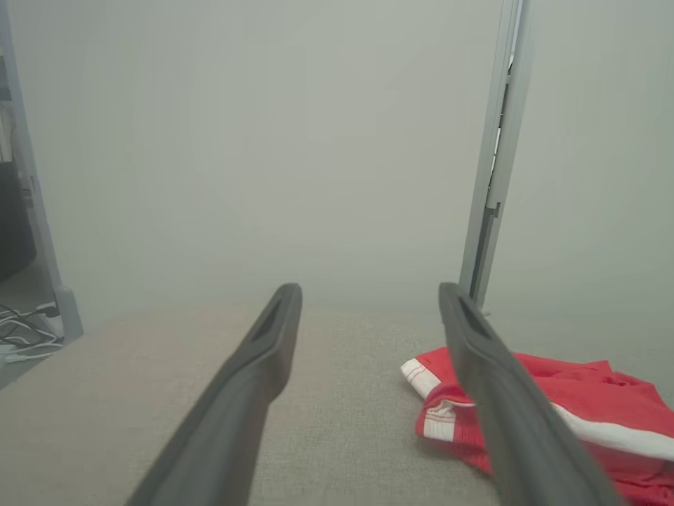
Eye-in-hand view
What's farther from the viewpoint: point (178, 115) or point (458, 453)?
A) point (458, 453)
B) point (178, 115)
B
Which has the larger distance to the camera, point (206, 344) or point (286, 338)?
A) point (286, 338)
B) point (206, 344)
B
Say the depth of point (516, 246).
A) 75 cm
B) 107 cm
A
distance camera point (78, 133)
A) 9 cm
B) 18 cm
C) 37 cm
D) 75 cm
D
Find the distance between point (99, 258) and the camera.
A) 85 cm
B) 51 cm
A
